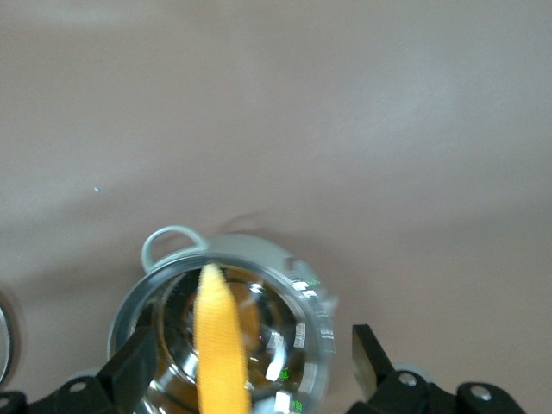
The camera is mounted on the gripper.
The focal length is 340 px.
1. How far away is the pot at (293, 293) from the hand's fingertips (inches)?
7.2 inches
2. How far are you from the corn? Measure from the fingertips. Report lengths in inches.
6.4 inches
